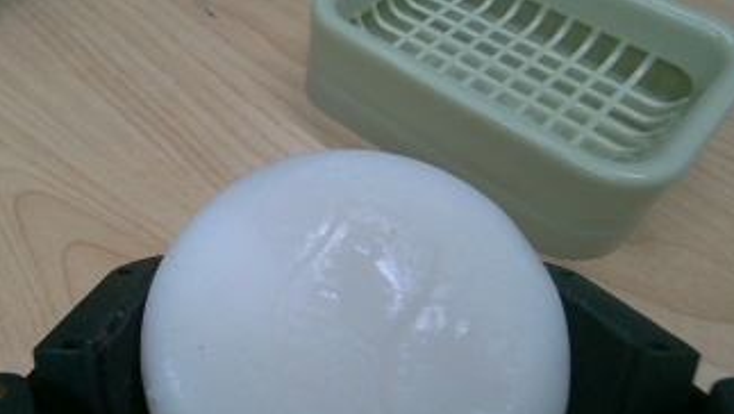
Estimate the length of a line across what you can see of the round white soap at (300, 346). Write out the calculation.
Actual size ~ 6.0 cm
Endpoints: (144, 346), (566, 346)
Apparent size = 566 - 144 = 422 px
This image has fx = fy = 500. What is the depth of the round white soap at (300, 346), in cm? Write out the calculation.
Distance = focal length * actual size / apparent size = 500 * 6.0 / 422 = 7.1 cm
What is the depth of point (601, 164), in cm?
12.3
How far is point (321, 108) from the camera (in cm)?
17.7
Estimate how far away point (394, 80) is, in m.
0.15
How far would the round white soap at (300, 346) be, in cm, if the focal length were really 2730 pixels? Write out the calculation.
Distance = focal length * actual size / apparent size = 2730 * 6.0 / 422 = 38.8 cm
